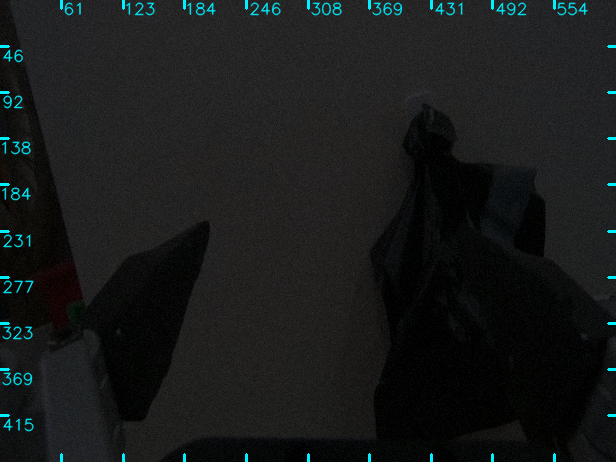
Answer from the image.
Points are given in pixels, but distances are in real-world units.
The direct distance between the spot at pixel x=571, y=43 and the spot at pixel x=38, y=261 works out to 126.5 cm.
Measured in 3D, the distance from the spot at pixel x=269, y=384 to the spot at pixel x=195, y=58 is 44.0 cm.
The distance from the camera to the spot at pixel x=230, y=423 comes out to 56.5 cm.
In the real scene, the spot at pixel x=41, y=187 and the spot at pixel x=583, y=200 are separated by 124.1 cm, point to point.
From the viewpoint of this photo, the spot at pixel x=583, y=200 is 54.4 cm away.
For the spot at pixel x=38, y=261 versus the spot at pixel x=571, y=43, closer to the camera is the spot at pixel x=571, y=43.
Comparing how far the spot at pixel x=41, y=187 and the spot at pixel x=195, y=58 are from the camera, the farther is the spot at pixel x=41, y=187.
